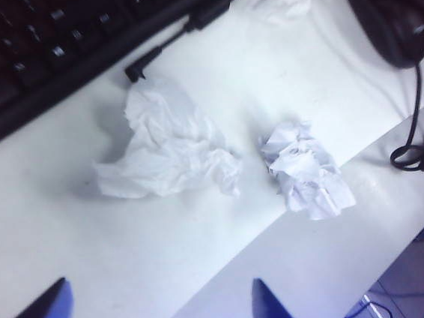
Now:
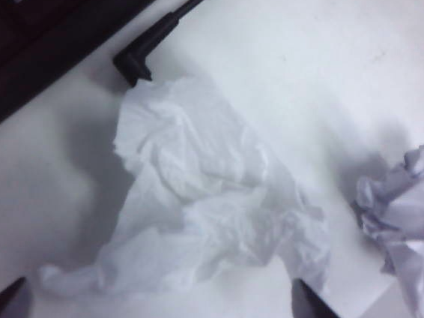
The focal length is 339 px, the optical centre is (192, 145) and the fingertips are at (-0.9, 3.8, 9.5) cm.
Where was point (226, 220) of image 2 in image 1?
[184, 152]
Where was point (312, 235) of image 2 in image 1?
[230, 162]
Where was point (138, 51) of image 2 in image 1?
[138, 65]
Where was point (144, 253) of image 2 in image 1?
[140, 159]
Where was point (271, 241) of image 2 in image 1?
[208, 164]
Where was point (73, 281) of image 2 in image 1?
[105, 168]
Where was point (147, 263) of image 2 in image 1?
[142, 165]
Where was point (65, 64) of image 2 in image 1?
[99, 72]
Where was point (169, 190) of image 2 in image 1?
[154, 142]
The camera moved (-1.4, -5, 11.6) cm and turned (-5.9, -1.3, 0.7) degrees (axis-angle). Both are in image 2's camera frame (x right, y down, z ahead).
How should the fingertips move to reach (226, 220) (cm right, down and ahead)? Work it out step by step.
In image 1: (184, 152)
Lens distortion: small
Without the rotation = (184, 152) rotated by (5.9, 1.3, -0.7) degrees = (192, 117)
Shift in y = 117 - 220 = -103 px
Pixels from centre = 117 - 145 = -28 px
Depth = (focal length × move down - pixels from centre × move ahead) / shift = (339 × (-5) - (-28) × 11.6) / (-103) = (-1695 - (-324.8)) / (-103) = -1370.2 / (-103) = 13.3 cm
Right of the camera = (x - centre x) × depth / focal length = (226 - 192) × 13.3 / 339 = 1.3 cm
Down from the camera = (y - centre y) × depth / focal length = (220 - 145) × 13.3 / 339 = 2.9 cm
Offset = (right, down, depth) - fingertips = (1.3, 2.9, 13.3) - (-0.9, 3.8, 9.5) = (2.2, -0.9, 3.8) cm
Is that point where the fingertips would close? no
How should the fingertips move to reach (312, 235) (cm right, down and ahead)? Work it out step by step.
In image 1: (230, 162)
Lens distortion: small
Without the rotation = (230, 162) rotated by (5.9, 1.3, -0.7) degrees = (238, 127)
Shift in y = 127 - 235 = -108 px
Pixels from centre = 127 - 145 = -18 px
Depth = (focal length × move down - pixels from centre × move ahead) / shift = (339 × (-5) - (-18) × 11.6) / (-108) = (-1695 - (-208.8)) / (-108) = -1486.2 / (-108) = 13.8 cm
Right of the camera = (x - centre x) × depth / focal length = (312 - 192) × 13.8 / 339 = 4.9 cm
Down from the camera = (y - centre y) × depth / focal length = (235 - 145) × 13.8 / 339 = 3.7 cm
Offset = (right, down, depth) - fingertips = (4.9, 3.7, 13.8) - (-0.9, 3.8, 9.5) = (5.8, -0.1, 4.3) cm
Is that point where the fingertips would close? no
